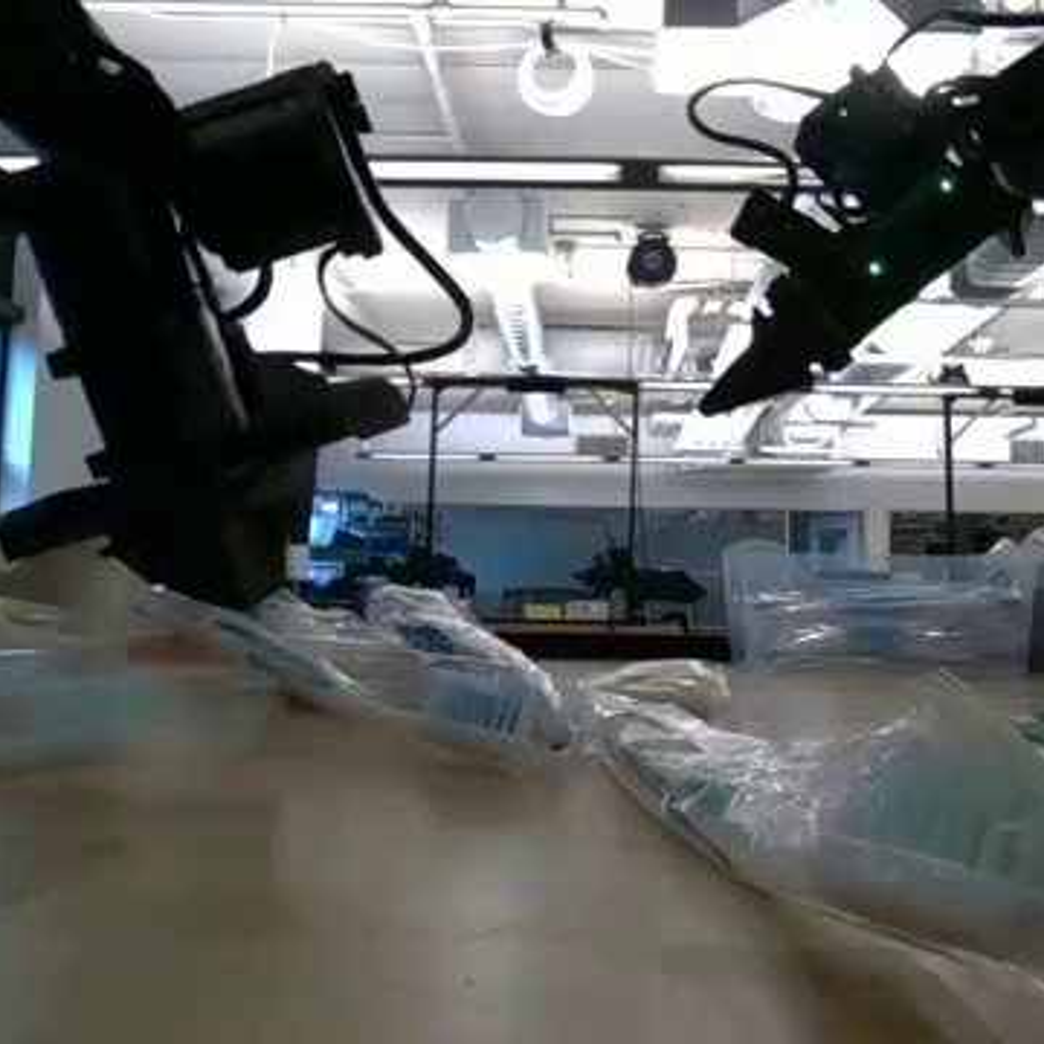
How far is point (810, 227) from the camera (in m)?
0.561
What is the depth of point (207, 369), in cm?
37.1
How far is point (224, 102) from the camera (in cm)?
37.8
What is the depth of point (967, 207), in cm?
54.3
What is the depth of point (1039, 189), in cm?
55.7
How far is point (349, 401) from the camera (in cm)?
33.7
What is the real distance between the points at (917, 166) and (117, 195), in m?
0.452
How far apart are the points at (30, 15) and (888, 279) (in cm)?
43.9
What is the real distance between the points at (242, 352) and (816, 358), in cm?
29.3
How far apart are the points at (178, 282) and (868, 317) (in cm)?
38.7
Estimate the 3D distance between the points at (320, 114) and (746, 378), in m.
0.322
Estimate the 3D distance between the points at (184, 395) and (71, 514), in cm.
9.8
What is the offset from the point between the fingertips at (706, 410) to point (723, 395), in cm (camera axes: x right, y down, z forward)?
1.0, -0.8, -1.3
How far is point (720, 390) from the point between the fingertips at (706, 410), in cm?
2.0
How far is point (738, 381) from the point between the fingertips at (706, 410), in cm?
3.2
